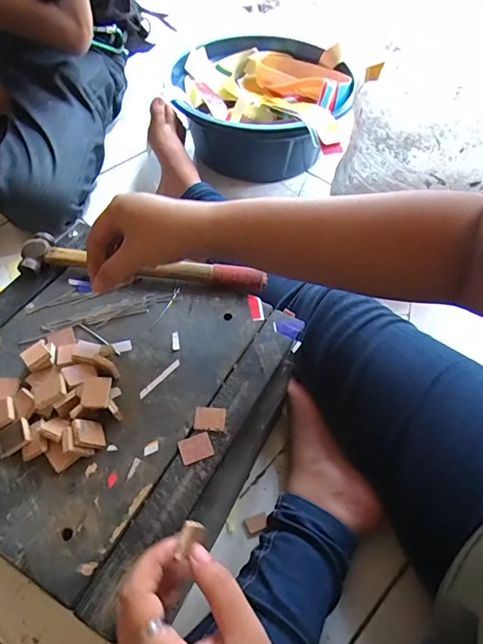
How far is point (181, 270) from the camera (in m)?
0.418
